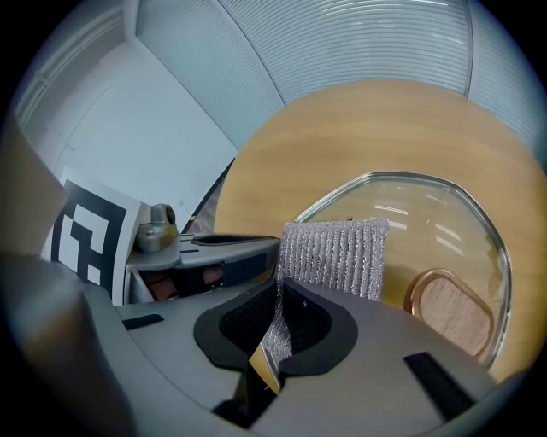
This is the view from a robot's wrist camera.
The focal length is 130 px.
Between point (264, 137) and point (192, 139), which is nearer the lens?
point (264, 137)
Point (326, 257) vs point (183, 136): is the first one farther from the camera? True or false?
false
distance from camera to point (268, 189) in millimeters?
222
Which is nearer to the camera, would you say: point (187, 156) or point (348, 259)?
point (348, 259)
